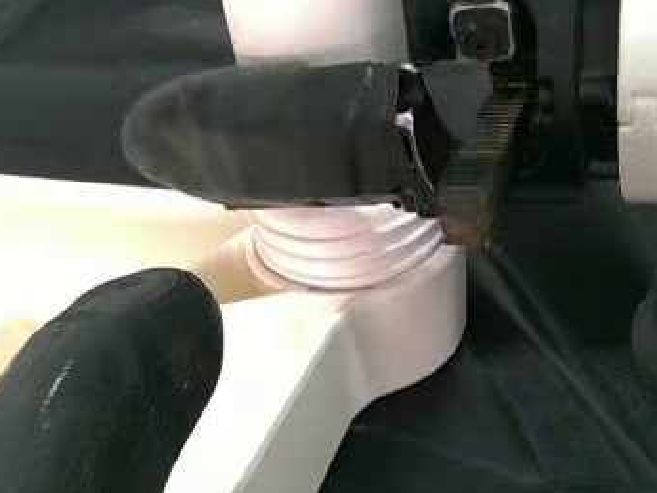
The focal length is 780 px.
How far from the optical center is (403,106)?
0.426 feet

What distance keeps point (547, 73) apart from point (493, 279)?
0.101m

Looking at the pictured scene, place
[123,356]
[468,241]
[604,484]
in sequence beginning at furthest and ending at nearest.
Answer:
[604,484] > [468,241] > [123,356]

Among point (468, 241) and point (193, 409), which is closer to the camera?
point (193, 409)

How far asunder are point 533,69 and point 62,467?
0.368 ft

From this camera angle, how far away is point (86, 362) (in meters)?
0.072

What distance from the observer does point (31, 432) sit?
63mm

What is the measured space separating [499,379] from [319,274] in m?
0.060

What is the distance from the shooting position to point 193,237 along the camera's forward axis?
8.87 inches

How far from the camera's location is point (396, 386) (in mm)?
200

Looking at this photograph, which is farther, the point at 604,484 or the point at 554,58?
the point at 604,484

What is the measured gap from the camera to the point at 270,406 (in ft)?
0.526

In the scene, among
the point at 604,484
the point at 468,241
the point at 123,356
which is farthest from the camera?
the point at 604,484

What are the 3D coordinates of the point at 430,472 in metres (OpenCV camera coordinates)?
(0.025, 0.056, 0.189)

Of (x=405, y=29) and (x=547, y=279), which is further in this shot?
(x=547, y=279)

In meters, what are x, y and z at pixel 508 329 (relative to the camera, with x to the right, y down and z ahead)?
(0.050, 0.024, 0.216)

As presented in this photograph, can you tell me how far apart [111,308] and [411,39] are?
0.340 ft

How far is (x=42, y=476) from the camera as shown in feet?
0.198

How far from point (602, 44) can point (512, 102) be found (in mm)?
19

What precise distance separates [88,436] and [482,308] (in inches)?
6.71

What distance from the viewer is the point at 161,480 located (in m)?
0.080

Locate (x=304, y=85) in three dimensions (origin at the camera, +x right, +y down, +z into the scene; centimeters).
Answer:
(-0.4, -2.7, 13.4)

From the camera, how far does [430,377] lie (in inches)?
8.34
